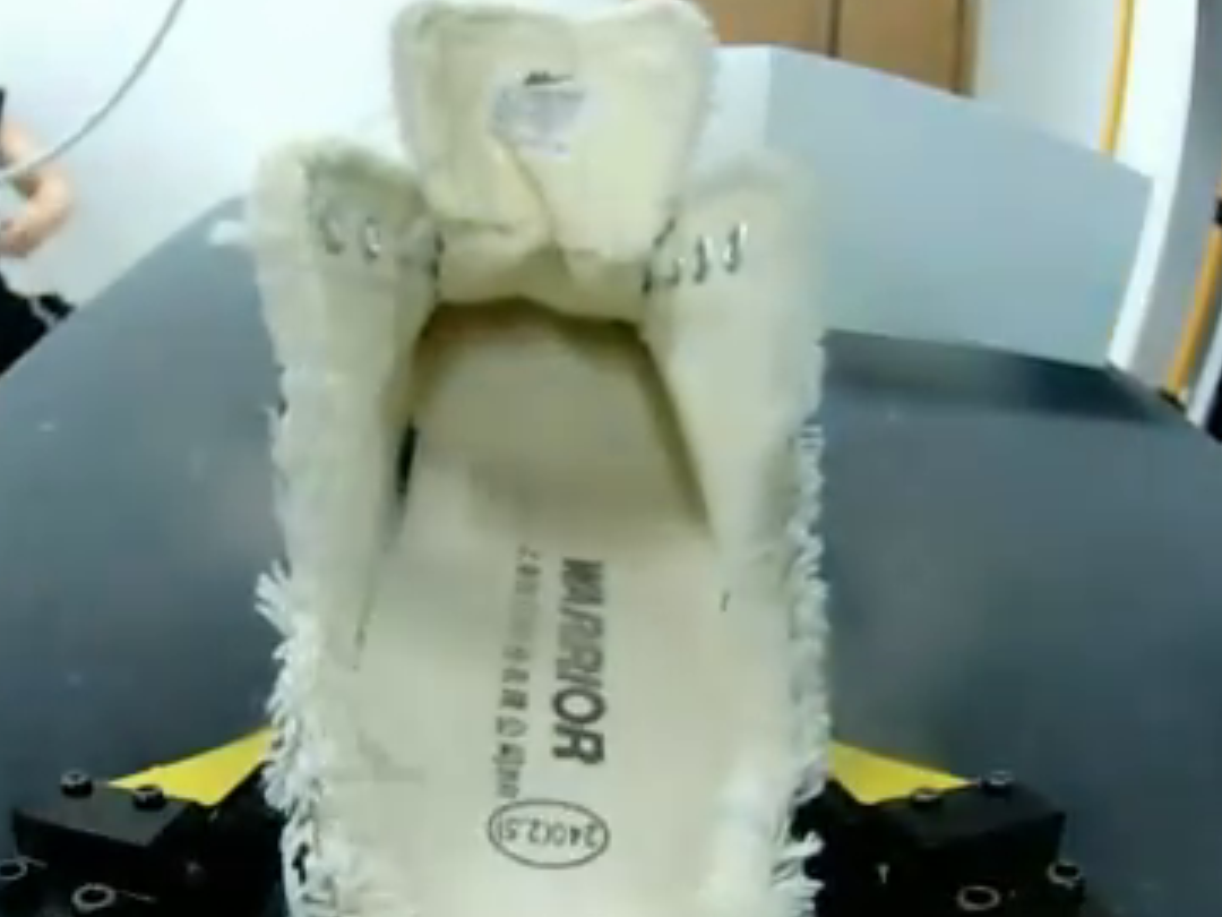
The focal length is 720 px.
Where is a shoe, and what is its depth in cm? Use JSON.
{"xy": [548, 589], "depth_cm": 13.8}
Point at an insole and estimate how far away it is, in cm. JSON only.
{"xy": [548, 657], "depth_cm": 12.4}
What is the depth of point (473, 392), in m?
0.174
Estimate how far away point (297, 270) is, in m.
0.106
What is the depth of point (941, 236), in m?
0.331
